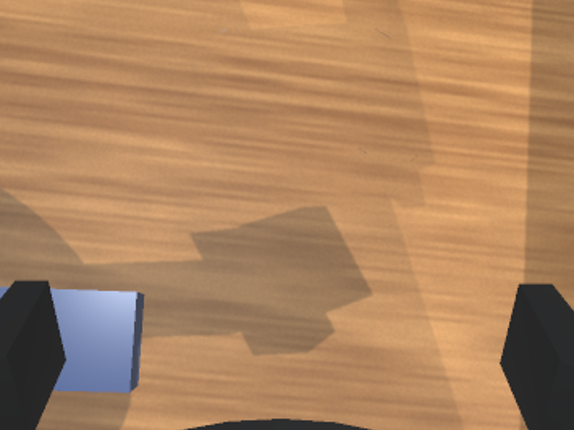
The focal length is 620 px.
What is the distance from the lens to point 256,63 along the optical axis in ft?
0.535

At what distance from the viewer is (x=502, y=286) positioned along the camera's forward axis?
0.160 metres

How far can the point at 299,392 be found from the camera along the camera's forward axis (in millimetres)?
151

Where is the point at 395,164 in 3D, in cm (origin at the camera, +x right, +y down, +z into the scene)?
(2.8, -1.3, 16.2)

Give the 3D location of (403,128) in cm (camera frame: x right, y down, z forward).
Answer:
(3.0, -2.3, 16.4)

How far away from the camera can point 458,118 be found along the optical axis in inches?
6.53

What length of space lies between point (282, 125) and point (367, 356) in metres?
0.062

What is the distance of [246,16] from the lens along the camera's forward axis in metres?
0.165

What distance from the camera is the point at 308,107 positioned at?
0.533 ft

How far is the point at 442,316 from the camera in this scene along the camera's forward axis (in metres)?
0.157

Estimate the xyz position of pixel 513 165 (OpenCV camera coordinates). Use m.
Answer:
(0.060, -0.013, 0.165)

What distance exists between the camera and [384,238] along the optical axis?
0.521 feet

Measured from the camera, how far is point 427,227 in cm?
16.0

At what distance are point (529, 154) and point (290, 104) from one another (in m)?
0.065

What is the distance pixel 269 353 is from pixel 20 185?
74 mm
